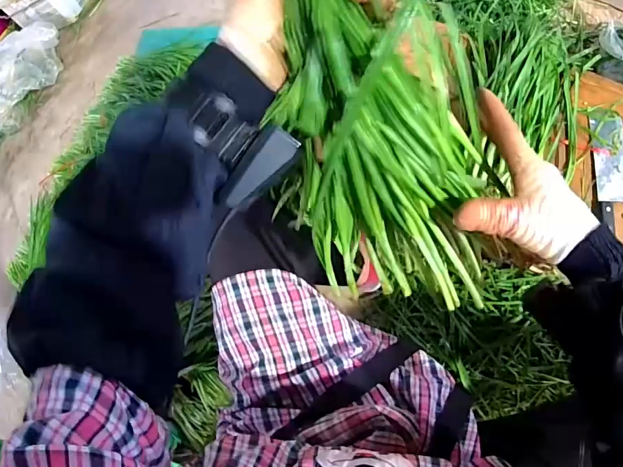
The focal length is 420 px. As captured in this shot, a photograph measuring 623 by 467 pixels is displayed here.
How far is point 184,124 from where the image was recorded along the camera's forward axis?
0.860 feet

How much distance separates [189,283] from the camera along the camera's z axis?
29.2 cm

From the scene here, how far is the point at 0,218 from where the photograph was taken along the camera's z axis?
123.4 centimetres

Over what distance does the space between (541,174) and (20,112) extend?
182.6 centimetres

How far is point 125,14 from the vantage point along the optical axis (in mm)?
1524

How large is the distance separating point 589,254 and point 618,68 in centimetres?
81.1

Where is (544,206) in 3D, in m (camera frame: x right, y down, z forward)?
(0.168, -0.017, 0.273)

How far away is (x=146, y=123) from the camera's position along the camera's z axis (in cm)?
25.7

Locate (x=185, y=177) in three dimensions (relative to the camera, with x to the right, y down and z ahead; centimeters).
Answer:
(-8.3, -3.5, 26.8)

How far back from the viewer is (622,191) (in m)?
0.52

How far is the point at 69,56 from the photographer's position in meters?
1.46

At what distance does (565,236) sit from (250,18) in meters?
0.27

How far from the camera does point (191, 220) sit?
0.914 ft

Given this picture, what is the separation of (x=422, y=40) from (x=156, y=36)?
3.260 ft

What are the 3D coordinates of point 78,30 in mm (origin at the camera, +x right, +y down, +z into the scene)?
(-1079, -844, 1514)

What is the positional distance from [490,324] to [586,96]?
45.4 centimetres

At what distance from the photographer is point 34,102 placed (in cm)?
141.3
